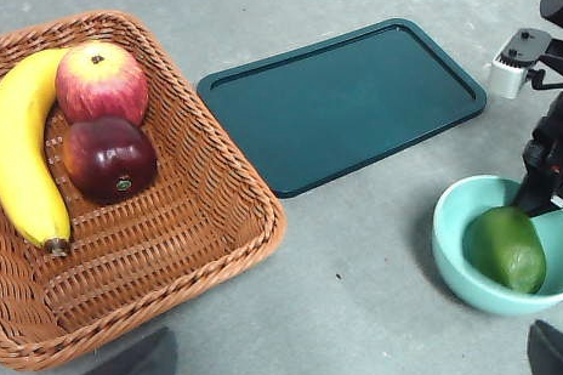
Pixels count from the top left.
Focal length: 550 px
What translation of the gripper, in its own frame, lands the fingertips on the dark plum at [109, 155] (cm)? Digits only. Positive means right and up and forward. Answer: [-17.7, -3.4, 28.1]
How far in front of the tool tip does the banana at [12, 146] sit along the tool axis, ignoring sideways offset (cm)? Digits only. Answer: 28.8
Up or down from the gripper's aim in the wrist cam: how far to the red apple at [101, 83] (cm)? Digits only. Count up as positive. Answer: 1.2
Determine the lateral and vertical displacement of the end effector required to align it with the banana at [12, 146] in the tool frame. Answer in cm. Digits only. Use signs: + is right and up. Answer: [-25.0, -2.9]
